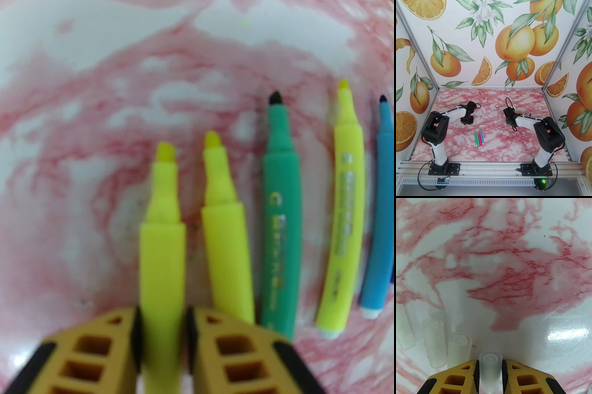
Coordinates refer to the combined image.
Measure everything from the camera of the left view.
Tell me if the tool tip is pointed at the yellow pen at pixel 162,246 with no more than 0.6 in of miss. No.
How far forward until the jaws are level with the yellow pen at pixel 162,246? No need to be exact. Around 1 cm to go.
